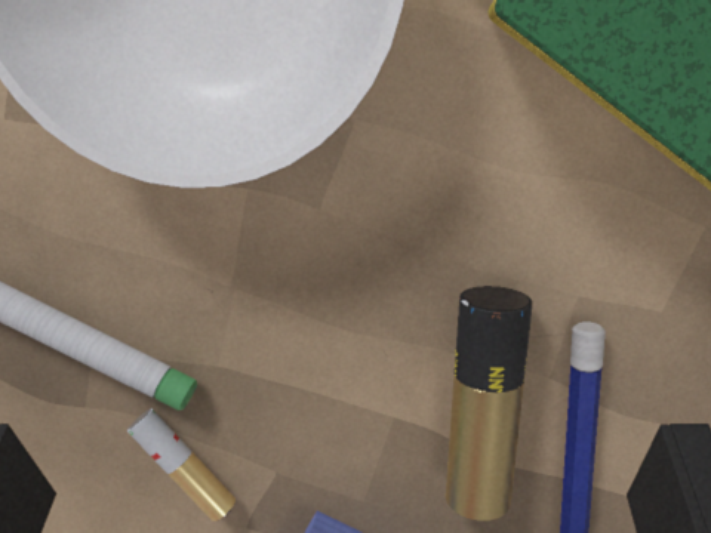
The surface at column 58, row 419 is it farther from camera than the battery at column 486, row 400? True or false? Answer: true
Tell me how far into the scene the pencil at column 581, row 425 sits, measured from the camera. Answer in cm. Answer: I'd estimate 20.4 cm.
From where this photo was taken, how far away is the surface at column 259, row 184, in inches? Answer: Looks like 8.0 in.
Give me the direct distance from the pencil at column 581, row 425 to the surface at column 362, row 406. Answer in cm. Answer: Straight line: 7.0 cm.
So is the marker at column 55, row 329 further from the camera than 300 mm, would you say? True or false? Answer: false
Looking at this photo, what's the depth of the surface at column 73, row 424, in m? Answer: Approximately 0.241 m.
